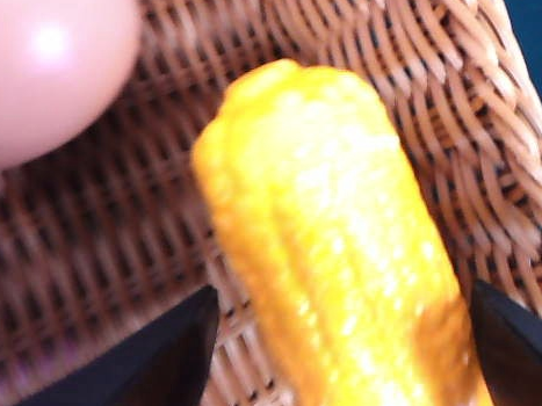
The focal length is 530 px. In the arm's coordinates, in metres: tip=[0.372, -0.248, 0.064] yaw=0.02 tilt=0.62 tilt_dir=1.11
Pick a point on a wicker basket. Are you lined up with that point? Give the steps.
Wicker basket: pixel (465, 124)
Spot straight below the gripper: (350, 297)
Offset right in the image ≈ 0.023 m
Offset up in the image ≈ 0.039 m
Image right, in the arm's axes = (cos(yaw), sin(yaw)) = (cos(0.02), sin(0.02)) = (1.000, 0.020)
Image up, in the arm's axes = (-sin(yaw), cos(yaw)) = (-0.020, 1.000)
Move = offset right × image right + offset up × image up = 0.023 × (1.000, 0.020) + 0.039 × (-0.020, 1.000) = (0.022, 0.039) m
Target = tip + move = (0.372, -0.248) + (0.022, 0.039) = (0.394, -0.209) m
Length of the move = √(0.022² + 0.039²) = 0.045 m
Lined up (within 0.02 m)? 0.045 ≥ 0.02, so no
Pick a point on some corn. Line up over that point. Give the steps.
Corn: pixel (338, 276)
Spot straight below the gripper: (350, 297)
Offset right in the image ≈ -0.009 m
Offset up in the image ≈ 0.005 m
Image right, in the arm's axes = (cos(yaw), sin(yaw)) = (cos(0.02), sin(0.02)) = (1.000, 0.020)
Image up, in the arm's axes = (-sin(yaw), cos(yaw)) = (-0.020, 1.000)
Move = offset right × image right + offset up × image up = -0.009 × (1.000, 0.020) + 0.005 × (-0.020, 1.000) = (-0.009, 0.005) m
Target = tip + move = (0.372, -0.248) + (-0.009, 0.005) = (0.363, -0.243) m
Length of the move = √((-0.009)² + 0.005²) = 0.010 m
Lined up before the move (within 0.02 m)? 0.010 < 0.02, so yes
